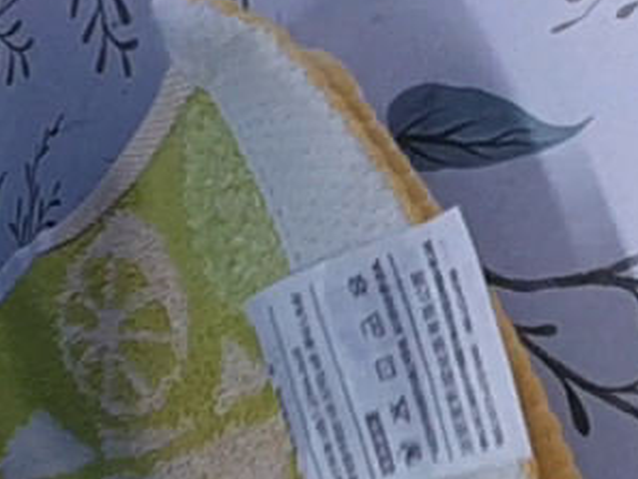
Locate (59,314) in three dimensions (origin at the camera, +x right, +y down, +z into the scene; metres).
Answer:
(-0.053, 0.015, 0.143)

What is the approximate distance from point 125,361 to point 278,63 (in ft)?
0.204

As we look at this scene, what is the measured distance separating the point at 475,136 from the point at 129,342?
71 mm

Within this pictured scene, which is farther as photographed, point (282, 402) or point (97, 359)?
point (97, 359)

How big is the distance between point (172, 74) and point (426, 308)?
0.063m

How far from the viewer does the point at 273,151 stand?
0.344 feet

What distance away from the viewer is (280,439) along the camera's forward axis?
0.107 metres

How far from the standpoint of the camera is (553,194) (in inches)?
3.94

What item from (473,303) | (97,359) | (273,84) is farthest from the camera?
(97,359)

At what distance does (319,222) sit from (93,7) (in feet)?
0.330

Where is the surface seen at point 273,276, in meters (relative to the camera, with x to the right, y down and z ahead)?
(-0.006, 0.005, 0.105)

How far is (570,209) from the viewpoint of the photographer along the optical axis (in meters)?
0.098

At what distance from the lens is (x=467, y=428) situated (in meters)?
0.084

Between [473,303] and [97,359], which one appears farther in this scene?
[97,359]

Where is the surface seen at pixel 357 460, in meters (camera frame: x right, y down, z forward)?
(0.005, 0.030, 0.095)

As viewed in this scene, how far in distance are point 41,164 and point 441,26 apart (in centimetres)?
10.7

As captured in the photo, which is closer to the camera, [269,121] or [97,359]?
[269,121]

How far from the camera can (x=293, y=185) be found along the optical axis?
0.336ft

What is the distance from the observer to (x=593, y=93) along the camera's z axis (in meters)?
0.098

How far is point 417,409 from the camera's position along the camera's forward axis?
3.48 inches

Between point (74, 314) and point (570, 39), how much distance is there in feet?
0.341

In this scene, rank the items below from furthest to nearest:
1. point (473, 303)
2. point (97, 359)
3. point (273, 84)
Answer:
point (97, 359)
point (273, 84)
point (473, 303)

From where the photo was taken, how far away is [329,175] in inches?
3.84
